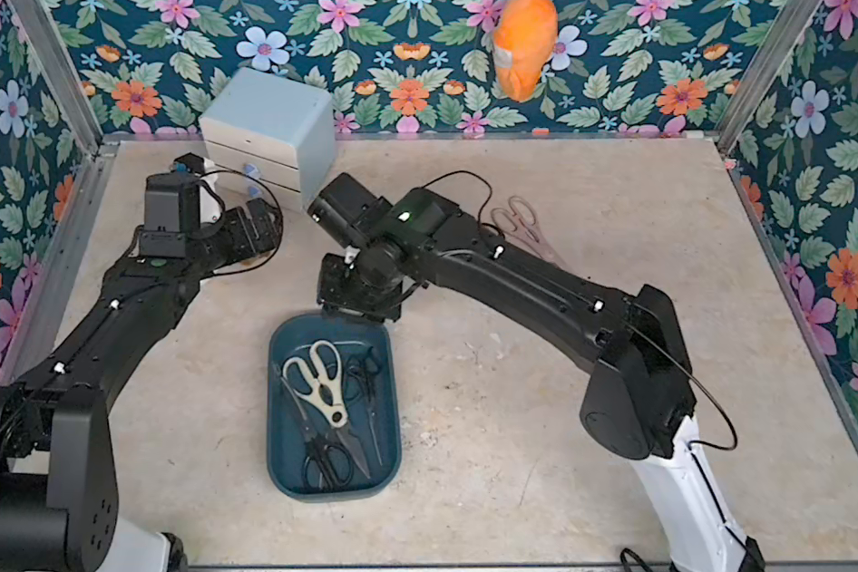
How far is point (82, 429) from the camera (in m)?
0.443
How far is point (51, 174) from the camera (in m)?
1.153
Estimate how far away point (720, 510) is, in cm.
62.6
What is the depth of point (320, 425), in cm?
88.5
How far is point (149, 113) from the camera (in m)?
1.223
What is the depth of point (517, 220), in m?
1.109
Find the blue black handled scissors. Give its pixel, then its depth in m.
(318, 466), 0.846 m
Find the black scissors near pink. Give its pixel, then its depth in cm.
(367, 364), 93.4 cm
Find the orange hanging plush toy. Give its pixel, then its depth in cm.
(525, 45), 98.8 cm
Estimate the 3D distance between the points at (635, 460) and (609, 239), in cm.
57.6
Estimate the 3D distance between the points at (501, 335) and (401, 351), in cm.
14.9
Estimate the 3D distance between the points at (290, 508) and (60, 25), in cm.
82.7
